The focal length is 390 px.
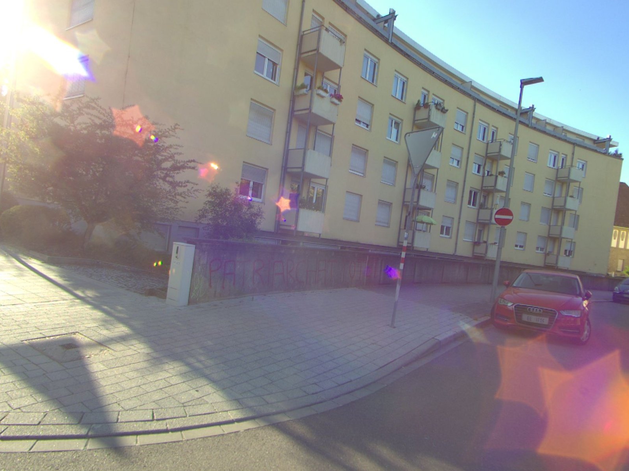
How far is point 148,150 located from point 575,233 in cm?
4307

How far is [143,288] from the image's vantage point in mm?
7697

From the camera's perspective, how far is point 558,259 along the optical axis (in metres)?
39.2

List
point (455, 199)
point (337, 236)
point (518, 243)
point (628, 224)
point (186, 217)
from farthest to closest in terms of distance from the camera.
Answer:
1. point (628, 224)
2. point (518, 243)
3. point (455, 199)
4. point (337, 236)
5. point (186, 217)

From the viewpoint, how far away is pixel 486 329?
28.6ft

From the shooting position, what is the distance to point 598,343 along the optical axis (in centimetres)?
841

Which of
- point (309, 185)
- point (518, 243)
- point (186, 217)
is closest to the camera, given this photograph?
point (186, 217)

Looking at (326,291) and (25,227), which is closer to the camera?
(326,291)

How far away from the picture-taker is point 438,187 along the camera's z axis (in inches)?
1175

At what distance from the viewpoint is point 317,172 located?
19291 millimetres

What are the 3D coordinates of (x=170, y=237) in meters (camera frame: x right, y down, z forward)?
(-5.58, 0.07, 15.10)

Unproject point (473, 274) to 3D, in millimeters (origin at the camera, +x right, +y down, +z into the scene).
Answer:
(7545, 1772, 18199)

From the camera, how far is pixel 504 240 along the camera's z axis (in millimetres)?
35701

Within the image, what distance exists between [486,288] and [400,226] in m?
10.3

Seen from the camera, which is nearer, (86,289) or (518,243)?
(86,289)

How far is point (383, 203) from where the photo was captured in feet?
85.4

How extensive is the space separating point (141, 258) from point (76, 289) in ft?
19.3

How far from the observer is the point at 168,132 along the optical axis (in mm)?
12825

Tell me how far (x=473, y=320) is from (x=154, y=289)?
6.98m

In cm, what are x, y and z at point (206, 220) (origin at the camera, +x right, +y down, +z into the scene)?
(-448, -61, 1630)

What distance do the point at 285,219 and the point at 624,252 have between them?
67.2 m

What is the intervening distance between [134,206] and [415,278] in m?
9.59

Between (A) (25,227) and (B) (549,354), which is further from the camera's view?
(A) (25,227)
